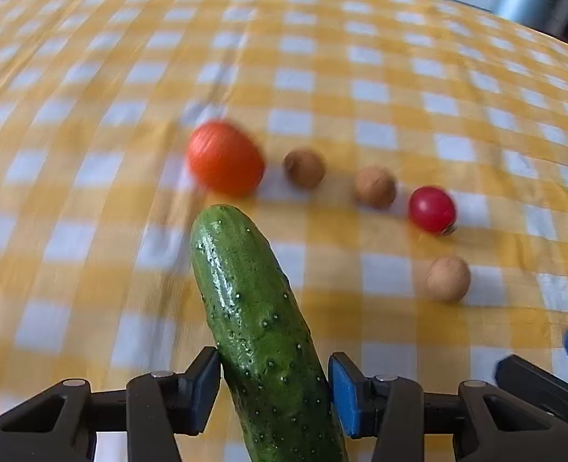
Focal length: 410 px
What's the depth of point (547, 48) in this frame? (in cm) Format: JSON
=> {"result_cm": 44.0}
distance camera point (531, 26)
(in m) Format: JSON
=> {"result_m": 1.256}
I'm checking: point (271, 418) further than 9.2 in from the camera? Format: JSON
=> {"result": false}
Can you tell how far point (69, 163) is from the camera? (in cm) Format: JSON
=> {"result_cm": 25.4}
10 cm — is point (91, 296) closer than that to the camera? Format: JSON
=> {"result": false}
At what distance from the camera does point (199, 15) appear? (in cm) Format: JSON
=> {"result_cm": 37.6}
